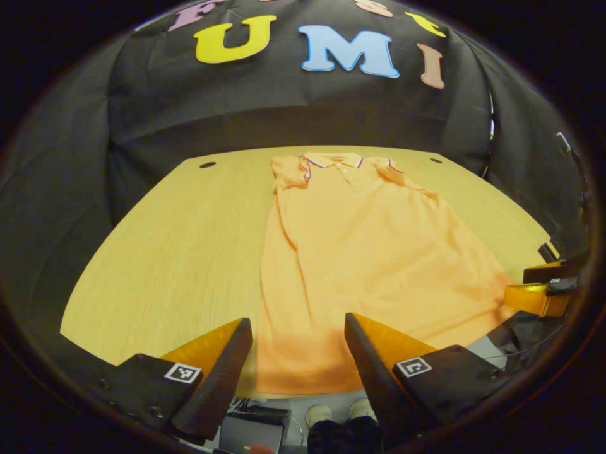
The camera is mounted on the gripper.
How much extra depth does the spot at [256, 90] have over the wooden table @ [174, 252]?
[A] 16.4 cm
[B] 31.4 cm
B
Now determine: the spot at [316, 106] or the orange polo shirt @ [357, 252], which is farther from the camera?
[A] the orange polo shirt @ [357, 252]
[B] the spot at [316, 106]
B
Between the wooden table @ [174, 252] and the orange polo shirt @ [357, 252], how far is it?
[A] 18.7 cm
[B] 26.9 cm
B
The spot at [410, 363] and the spot at [255, 373]: which of them is farther from the lens?
[A] the spot at [255, 373]
[B] the spot at [410, 363]
A
Find the depth of the spot at [201, 202].
[A] 77.0 cm
[B] 38.7 cm
B
